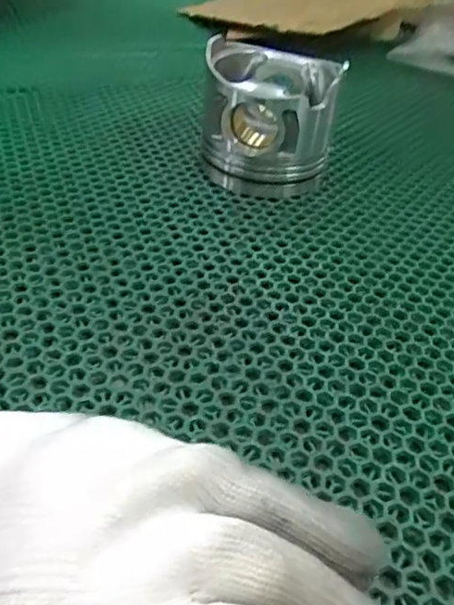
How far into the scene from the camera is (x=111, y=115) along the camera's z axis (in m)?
0.565

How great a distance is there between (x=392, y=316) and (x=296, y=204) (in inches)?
5.67

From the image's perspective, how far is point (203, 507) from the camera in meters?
0.122

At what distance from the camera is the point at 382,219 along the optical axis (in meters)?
0.471

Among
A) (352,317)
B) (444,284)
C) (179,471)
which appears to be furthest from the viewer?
(444,284)

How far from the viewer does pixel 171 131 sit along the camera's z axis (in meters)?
0.568

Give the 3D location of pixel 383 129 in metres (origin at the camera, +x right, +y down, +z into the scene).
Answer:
(0.200, -0.221, 0.729)

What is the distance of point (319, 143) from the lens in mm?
466

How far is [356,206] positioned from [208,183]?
12.8cm

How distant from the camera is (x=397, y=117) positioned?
0.738 metres

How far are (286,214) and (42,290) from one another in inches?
7.98

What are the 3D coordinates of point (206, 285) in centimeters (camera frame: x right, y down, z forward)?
(-1.4, -1.2, 38.9)

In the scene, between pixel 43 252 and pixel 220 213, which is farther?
pixel 220 213

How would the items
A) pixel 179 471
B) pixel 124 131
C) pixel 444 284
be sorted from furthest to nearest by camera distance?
1. pixel 124 131
2. pixel 444 284
3. pixel 179 471

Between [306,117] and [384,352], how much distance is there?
0.197 meters

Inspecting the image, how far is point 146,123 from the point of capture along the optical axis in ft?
1.868

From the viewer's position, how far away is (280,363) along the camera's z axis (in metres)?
0.339

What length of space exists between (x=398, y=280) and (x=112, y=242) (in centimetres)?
20.8

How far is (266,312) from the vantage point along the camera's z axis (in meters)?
0.371

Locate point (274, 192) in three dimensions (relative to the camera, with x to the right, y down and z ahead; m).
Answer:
(0.040, -0.092, 0.480)

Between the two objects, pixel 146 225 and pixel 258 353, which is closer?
pixel 258 353

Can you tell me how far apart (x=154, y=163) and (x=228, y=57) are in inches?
4.45

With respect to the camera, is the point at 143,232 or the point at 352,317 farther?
the point at 143,232
